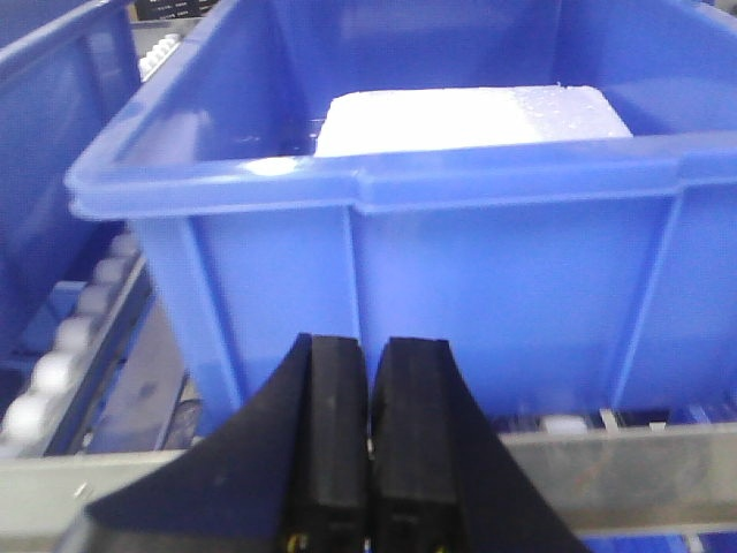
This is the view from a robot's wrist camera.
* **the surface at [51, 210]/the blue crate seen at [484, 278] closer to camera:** blue crate seen at [484, 278]
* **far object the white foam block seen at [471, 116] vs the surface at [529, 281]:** white foam block seen at [471, 116]
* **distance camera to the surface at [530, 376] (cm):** 29.9
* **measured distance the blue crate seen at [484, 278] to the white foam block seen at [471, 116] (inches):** 10.3
